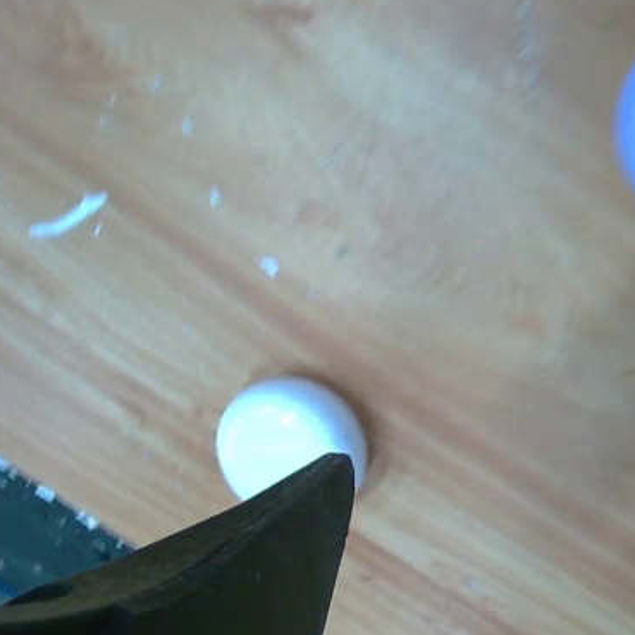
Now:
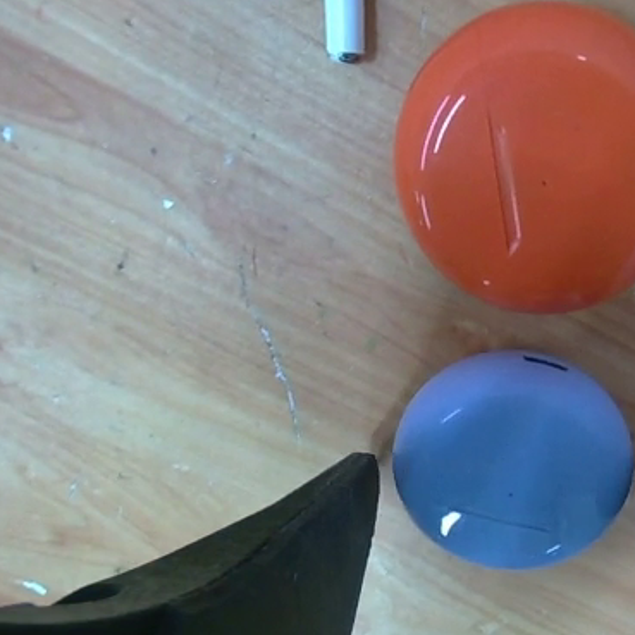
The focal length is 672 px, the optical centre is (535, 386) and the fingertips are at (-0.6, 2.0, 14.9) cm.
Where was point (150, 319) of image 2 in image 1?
out of view
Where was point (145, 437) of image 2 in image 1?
[399, 112]
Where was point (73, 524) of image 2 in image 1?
[319, 198]
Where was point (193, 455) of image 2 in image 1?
[433, 134]
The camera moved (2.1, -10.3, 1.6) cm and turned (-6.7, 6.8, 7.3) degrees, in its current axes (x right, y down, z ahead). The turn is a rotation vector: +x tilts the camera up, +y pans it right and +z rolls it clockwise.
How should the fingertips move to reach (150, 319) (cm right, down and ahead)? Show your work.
Match in image 1: out of view, so can't triangulate
Depth: about 13.9 cm
Right of the camera = (x - centre x) * depth / focal length = (150 - 535) * 13.9 / 672 = -8.0 cm
Down from the camera = (y - centre y) * depth / focal length = (319 - 386) * 13.9 / 672 = -1.4 cm
From the fingertips = (right, down, depth) - fingertips = (-8.0, -1.4, 13.9) - (-0.6, 2.0, 14.9) = (-7.4, -3.4, -1.0) cm
Is that point where the fingertips would close? no
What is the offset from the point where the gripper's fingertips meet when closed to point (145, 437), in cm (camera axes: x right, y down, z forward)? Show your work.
Match in image 1: (399, 112)
Lens distortion: small
With the camera's turn undone = (399, 112) rotated by (6.7, -6.8, -7.3) degrees = (260, 31)
Disparity in y = 31 - 437 = -406 px
Pixels from centre = 31 - 386 = -355 px
Depth = (focal length * move down - pixels from centre * move ahead) / disparity = (672 * (-10.3) - (-355) * 1.6) / (-406) = (-6921.6 - (-568)) / (-406) = -6353.6 / (-406) = 15.6 cm
Right of the camera = (x - centre x) * depth / focal length = (145 - 535) * 15.6 / 672 = -9.1 cm
Down from the camera = (y - centre y) * depth / focal length = (437 - 386) * 15.6 / 672 = 1.2 cm
From the fingertips = (right, down, depth) - fingertips = (-9.1, 1.2, 15.6) - (-0.6, 2.0, 14.9) = (-8.5, -0.8, 0.7) cm
Is that point where the fingertips would close? no
